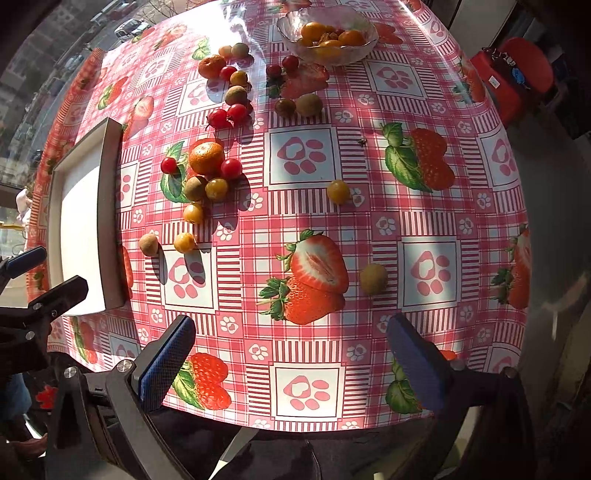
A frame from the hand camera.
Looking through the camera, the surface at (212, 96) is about 23.2 cm away.
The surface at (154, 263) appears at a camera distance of 23.2 cm.
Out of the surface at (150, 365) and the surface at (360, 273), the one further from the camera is the surface at (360, 273).
